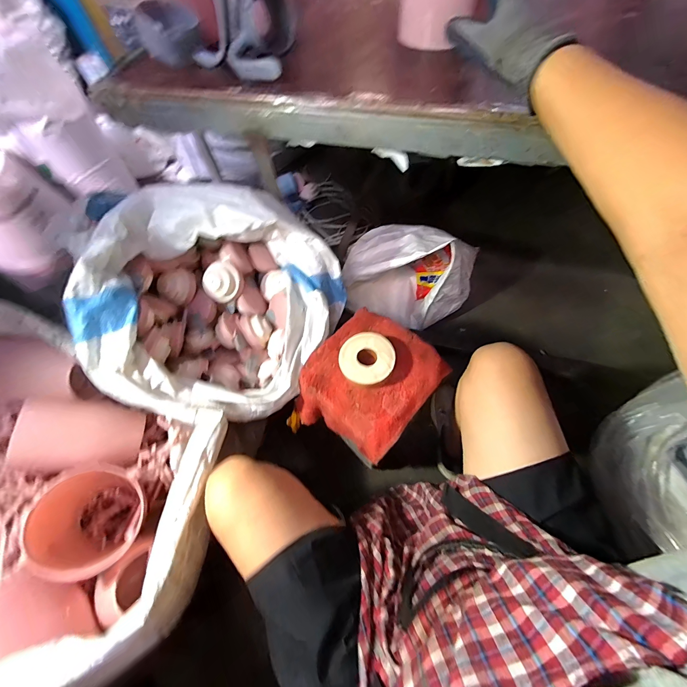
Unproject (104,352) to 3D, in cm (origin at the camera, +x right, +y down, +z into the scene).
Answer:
(-39.3, 1.5, 52.1)

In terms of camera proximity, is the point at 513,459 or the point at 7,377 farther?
the point at 7,377

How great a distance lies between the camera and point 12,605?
487 millimetres

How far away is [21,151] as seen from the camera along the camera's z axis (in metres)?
1.23

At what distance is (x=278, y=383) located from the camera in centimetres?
63.0

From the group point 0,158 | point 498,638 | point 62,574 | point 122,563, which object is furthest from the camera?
point 0,158

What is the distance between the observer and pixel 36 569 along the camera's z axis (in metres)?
0.43

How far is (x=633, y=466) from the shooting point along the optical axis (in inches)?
20.08

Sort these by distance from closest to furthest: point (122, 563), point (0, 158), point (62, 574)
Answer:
point (62, 574), point (122, 563), point (0, 158)

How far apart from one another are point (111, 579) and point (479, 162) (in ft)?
2.81

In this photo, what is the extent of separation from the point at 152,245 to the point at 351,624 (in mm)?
689

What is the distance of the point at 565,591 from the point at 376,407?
359mm

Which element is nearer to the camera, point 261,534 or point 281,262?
point 261,534

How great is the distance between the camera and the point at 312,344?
65.1 cm

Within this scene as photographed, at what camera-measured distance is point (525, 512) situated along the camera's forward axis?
428 millimetres

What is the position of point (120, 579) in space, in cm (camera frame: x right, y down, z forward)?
(-35.0, 37.1, 49.7)

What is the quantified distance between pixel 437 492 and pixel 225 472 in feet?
1.20

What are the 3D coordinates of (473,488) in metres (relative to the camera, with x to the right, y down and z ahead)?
(0.192, 0.215, 0.469)

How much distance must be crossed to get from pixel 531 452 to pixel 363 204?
1.35m

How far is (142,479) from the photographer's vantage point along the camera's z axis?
0.63 m

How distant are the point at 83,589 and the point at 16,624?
8.0cm

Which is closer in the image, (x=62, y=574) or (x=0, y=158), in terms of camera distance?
(x=62, y=574)

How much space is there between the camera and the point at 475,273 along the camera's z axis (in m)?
1.29
